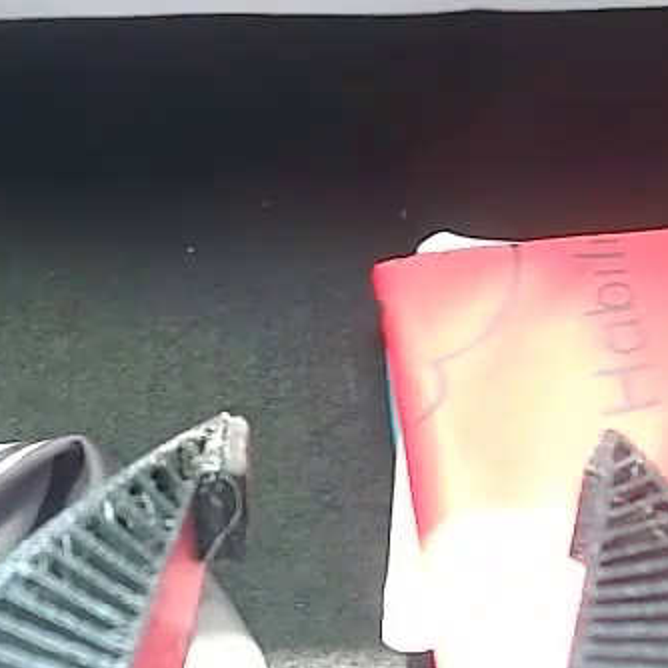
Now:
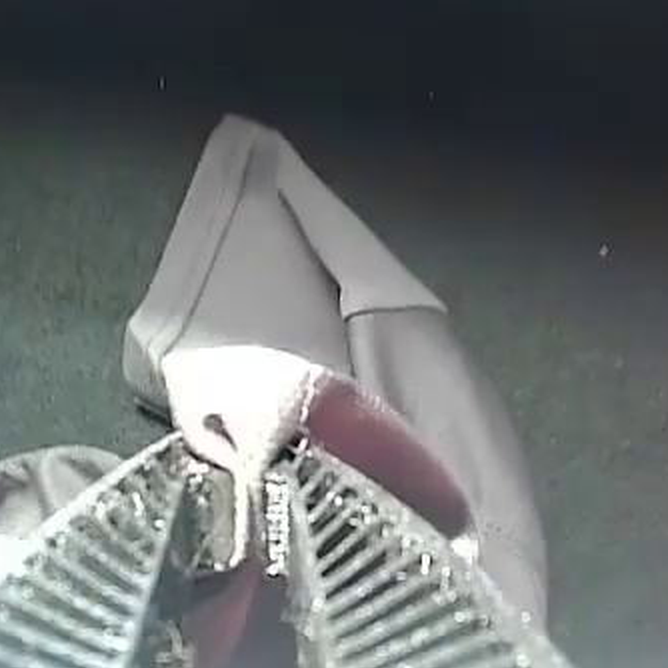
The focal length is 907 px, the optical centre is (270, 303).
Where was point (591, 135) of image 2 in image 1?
[172, 160]
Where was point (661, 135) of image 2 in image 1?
[226, 150]
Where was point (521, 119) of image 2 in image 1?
[114, 157]
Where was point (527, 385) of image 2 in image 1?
[145, 373]
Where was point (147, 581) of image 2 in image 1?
on the gripper
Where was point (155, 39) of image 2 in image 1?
out of view
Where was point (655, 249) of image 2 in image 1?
[232, 241]
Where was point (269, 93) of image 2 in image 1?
out of view
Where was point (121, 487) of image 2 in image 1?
on the gripper
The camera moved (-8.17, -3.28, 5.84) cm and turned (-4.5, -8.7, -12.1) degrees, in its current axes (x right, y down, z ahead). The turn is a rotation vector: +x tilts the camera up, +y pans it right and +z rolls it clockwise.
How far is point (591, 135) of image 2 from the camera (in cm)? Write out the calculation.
In image 1: (172, 160)
Lens distortion: small
With the camera's turn undone = (172, 160) rotated by (4.5, 8.7, 12.1) degrees = (349, 84)
Parallax in x = 349 − 591 = -242 px
Pixels from centre = 349 − 270 = 79 px
Depth = (focal length × move right − pixels from centre × move ahead) ÷ parallax = (907 × (-8.17) − 79 × 5.84) ÷ (-242) = (-7410.19 − 461.36) ÷ (-242) = -7871.55 ÷ (-242) = 32.5 cm
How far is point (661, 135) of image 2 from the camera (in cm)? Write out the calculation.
In image 1: (226, 150)
Lens distortion: small
With the camera's turn undone = (226, 150) rotated by (4.5, 8.7, 12.1) degrees = (405, 83)
Parallax in x = 405 − 661 = -256 px
Pixels from centre = 405 − 270 = 135 px
Depth = (focal length × move right − pixels from centre × move ahead) ÷ parallax = (907 × (-8.17) − 135 × 5.84) ÷ (-256) = (-7410.19 − 788.4) ÷ (-256) = -8198.59 ÷ (-256) = 32.0 cm
